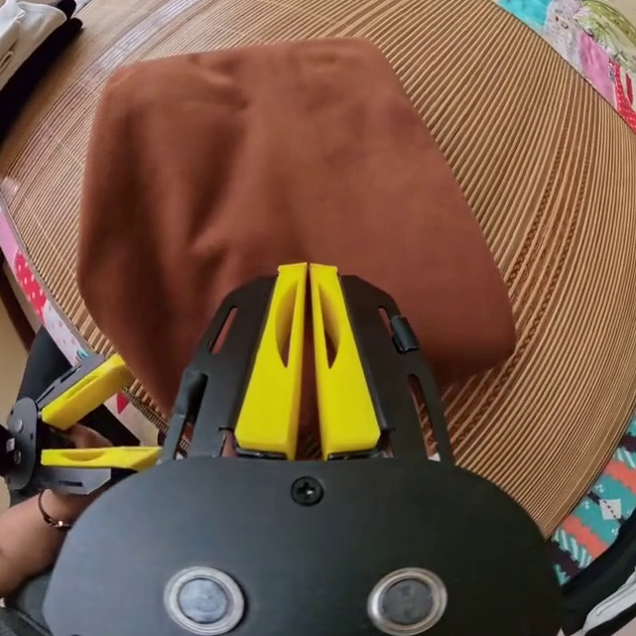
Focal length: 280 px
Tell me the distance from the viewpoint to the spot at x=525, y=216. Around 25.1 centimetres.
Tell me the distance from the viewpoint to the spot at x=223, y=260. Around 17.9 centimetres.
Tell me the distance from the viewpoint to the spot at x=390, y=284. Around 19.7 centimetres.
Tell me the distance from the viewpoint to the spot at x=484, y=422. Around 25.1 centimetres.
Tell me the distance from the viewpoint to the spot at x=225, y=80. Around 17.2 centimetres.
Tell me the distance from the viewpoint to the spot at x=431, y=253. Around 20.0 centimetres.
